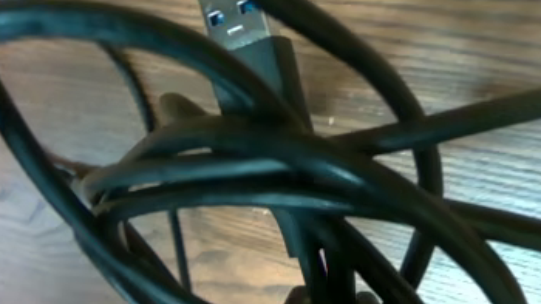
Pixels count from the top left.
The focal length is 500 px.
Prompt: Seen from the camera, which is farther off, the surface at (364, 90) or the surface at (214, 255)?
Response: The surface at (214, 255)

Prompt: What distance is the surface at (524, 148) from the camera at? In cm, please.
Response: Around 16.8 cm

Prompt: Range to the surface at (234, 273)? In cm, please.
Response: Around 27.0 cm

